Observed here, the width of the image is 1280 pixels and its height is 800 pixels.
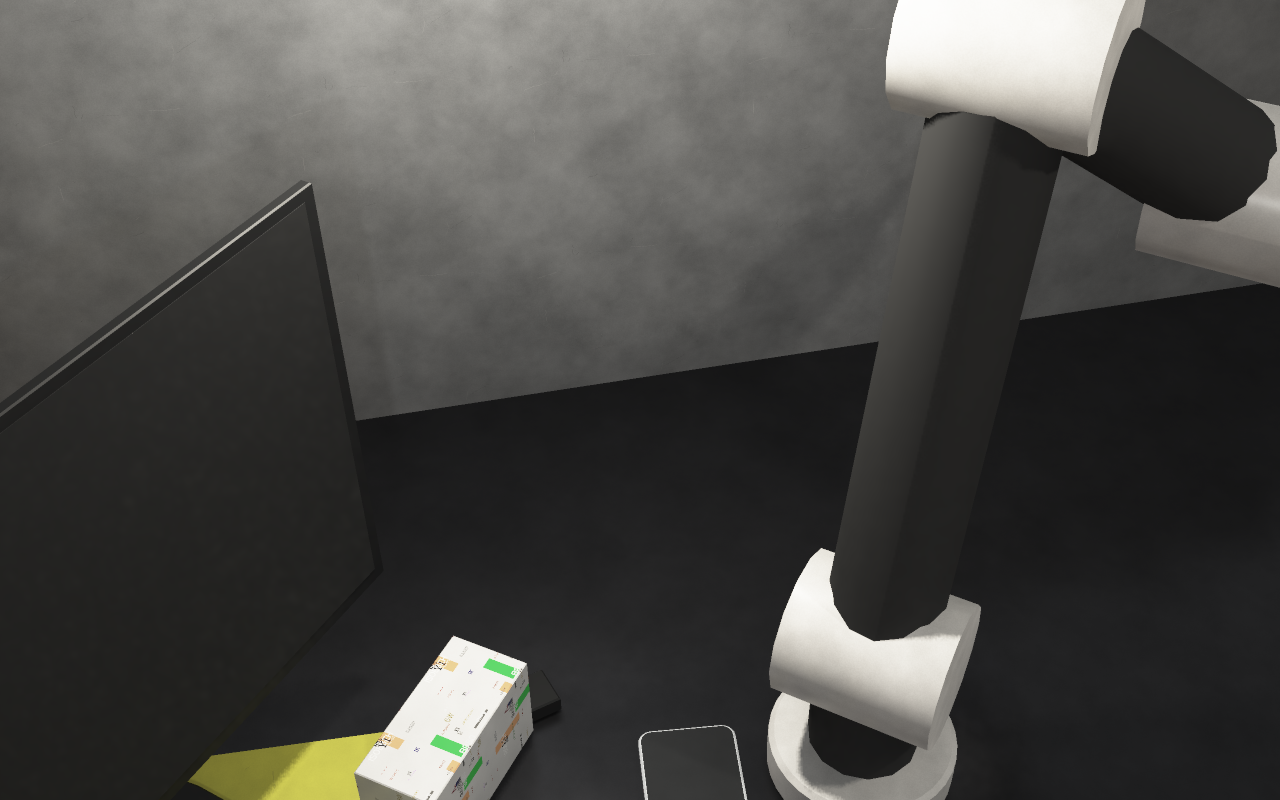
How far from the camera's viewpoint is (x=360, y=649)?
3.847 ft

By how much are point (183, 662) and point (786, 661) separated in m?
0.387

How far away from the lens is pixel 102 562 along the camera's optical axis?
2.626 feet

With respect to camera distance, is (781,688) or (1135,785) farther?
(1135,785)

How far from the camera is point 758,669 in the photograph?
1.153m

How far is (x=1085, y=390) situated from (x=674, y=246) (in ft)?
1.394

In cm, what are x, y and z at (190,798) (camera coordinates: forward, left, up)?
(105.6, 32.6, -28.9)

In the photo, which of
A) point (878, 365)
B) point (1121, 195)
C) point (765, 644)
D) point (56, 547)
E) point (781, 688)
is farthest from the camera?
point (1121, 195)

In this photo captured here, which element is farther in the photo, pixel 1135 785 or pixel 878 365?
pixel 1135 785

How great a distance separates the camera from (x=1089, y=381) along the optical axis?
4.638 ft

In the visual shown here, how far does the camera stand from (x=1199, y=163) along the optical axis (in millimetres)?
824

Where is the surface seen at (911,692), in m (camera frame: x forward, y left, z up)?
(0.941, -0.175, -0.189)

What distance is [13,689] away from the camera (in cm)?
77.0

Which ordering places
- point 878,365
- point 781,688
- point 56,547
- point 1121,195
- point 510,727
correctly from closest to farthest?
point 56,547 < point 878,365 < point 781,688 < point 510,727 < point 1121,195

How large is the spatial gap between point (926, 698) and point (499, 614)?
39.8 cm

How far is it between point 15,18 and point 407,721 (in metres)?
0.586

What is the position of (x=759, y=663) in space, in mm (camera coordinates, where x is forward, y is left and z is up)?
(1158, -95, -209)

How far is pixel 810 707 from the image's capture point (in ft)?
3.456

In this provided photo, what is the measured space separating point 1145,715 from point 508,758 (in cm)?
48.7

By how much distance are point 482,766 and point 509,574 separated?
0.229 meters

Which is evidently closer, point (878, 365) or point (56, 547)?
point (56, 547)

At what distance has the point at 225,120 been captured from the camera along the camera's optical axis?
3.789 ft

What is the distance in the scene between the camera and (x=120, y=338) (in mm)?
758
